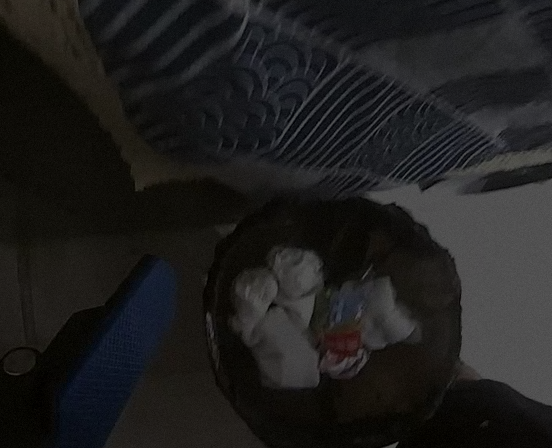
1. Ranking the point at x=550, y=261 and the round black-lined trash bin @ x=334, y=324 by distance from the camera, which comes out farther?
the point at x=550, y=261
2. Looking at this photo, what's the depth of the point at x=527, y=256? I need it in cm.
103.5 cm
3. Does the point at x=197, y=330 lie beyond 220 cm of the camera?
no
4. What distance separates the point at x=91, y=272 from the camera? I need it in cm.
91.4 cm
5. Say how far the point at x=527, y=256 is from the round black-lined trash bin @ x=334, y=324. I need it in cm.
75.1 cm
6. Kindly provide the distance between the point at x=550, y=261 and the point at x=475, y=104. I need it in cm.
92.2 cm
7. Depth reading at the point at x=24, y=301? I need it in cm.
89.4 cm
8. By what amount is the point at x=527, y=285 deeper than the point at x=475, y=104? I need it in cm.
74.2 cm
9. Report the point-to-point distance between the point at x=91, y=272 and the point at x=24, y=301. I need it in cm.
16.5 cm
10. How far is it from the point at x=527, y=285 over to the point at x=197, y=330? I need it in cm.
73.2 cm
